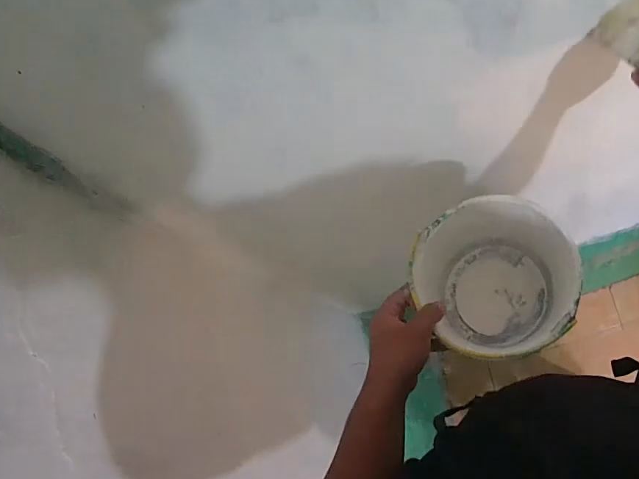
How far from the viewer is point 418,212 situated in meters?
0.734

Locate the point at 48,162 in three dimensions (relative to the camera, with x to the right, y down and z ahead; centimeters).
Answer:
(-35.9, -8.7, 50.6)

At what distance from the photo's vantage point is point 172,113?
1.534 ft

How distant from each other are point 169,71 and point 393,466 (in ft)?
1.519

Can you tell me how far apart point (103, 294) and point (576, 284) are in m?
0.582

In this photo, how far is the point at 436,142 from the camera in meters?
0.578

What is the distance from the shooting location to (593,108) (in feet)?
1.742

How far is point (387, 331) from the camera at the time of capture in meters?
0.455

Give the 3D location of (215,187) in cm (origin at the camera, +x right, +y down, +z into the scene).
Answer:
(-14.2, -6.7, 60.0)

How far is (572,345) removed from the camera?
1.788m

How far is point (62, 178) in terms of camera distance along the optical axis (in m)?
0.518

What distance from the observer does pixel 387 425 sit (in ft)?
1.440

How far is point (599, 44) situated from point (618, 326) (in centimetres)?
169.7

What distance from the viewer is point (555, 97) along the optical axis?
50.6cm

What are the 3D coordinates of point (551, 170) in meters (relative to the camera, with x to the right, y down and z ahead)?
(0.394, -0.117, 0.696)
